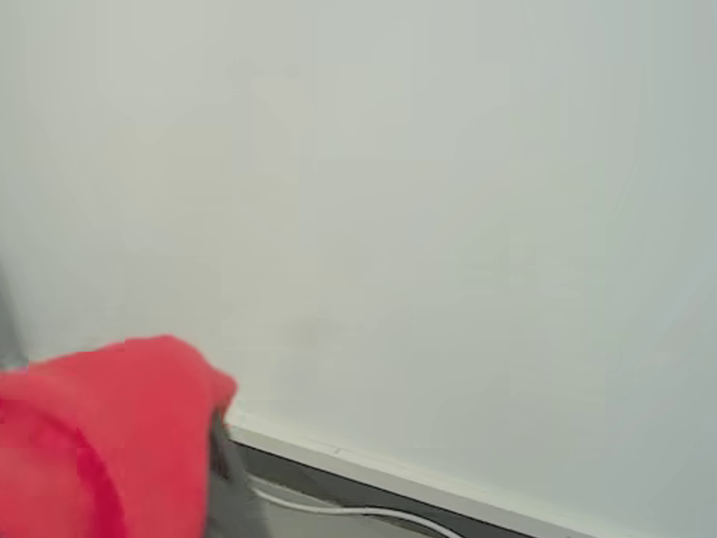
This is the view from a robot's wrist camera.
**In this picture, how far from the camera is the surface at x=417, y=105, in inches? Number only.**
23

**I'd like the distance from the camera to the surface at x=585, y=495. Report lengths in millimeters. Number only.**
640

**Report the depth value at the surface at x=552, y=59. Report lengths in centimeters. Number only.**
53

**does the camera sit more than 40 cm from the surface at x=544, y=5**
Yes

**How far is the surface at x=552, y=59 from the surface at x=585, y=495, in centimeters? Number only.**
33

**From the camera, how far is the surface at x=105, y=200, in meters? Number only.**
0.73

